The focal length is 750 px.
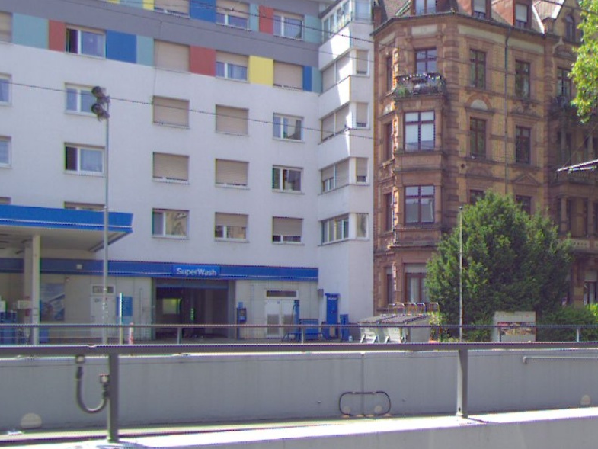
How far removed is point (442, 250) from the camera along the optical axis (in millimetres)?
31828

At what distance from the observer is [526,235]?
3169 cm

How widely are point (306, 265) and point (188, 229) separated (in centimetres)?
677

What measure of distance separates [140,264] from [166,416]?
29.4 meters

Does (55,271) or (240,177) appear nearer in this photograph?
(55,271)

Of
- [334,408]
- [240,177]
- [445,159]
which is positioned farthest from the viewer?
[240,177]

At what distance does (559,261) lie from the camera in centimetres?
3196

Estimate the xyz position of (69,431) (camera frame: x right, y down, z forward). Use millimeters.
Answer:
(-2988, 2644, 10415)

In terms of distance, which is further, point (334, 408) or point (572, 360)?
point (572, 360)

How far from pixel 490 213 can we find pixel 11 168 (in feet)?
74.5

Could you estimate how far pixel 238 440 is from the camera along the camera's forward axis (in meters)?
11.0

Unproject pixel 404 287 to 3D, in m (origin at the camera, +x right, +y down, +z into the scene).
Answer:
(5.16, 2.95, 36.43)

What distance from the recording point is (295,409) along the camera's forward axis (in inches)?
480

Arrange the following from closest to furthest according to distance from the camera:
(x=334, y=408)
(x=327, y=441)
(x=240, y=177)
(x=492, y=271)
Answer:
(x=327, y=441) < (x=334, y=408) < (x=492, y=271) < (x=240, y=177)

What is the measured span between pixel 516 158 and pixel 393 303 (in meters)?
13.5

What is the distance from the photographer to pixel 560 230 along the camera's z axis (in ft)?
123

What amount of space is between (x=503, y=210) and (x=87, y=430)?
934 inches

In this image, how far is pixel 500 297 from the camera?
98.2ft

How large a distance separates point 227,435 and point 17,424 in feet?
9.05

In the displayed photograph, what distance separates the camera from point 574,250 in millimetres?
37617

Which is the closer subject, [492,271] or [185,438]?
[185,438]

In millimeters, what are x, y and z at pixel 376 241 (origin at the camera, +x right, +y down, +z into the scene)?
(4125, 840, 39390)

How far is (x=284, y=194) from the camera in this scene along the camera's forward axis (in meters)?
43.4
